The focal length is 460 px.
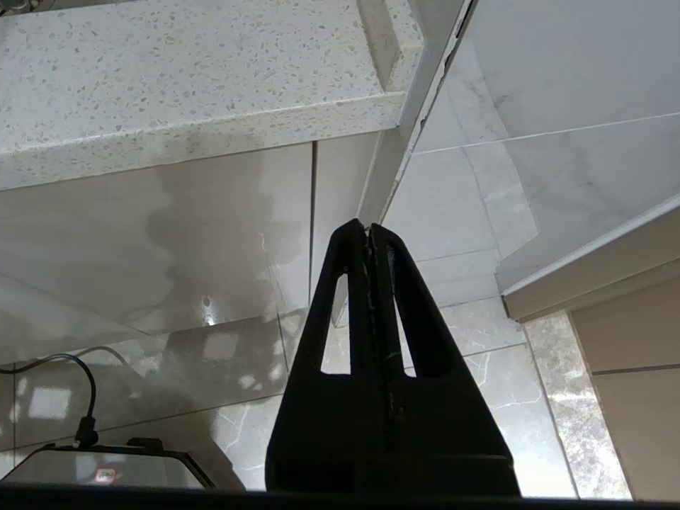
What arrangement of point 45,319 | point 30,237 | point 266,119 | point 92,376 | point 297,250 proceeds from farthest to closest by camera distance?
1. point 92,376
2. point 45,319
3. point 297,250
4. point 30,237
5. point 266,119

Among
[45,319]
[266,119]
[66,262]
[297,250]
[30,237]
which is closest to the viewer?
[266,119]

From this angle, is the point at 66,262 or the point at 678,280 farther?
the point at 678,280

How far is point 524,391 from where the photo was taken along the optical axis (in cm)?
98.2

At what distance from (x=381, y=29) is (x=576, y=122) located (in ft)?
0.544

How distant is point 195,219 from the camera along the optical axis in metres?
0.445

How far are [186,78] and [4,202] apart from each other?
0.185m

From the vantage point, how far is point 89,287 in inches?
22.82

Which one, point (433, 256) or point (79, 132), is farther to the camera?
point (433, 256)

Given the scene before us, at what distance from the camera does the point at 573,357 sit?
991 mm

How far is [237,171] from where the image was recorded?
36.6cm

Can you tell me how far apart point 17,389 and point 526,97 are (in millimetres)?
1121

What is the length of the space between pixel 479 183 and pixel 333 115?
0.592ft

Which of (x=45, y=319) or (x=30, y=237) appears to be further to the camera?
(x=45, y=319)

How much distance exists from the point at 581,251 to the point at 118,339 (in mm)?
894

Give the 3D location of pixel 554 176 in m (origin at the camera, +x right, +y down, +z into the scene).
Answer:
(0.201, -0.073, 0.435)

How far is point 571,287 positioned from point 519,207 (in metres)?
0.373

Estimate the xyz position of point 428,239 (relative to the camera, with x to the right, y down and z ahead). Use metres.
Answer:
(0.105, -0.018, 0.548)

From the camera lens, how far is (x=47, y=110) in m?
0.264

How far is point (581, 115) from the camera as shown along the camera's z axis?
326 mm

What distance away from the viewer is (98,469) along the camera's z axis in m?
0.726

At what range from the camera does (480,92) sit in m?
0.269

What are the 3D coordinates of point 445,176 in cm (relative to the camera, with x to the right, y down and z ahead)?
(8.7, -6.5, 38.2)
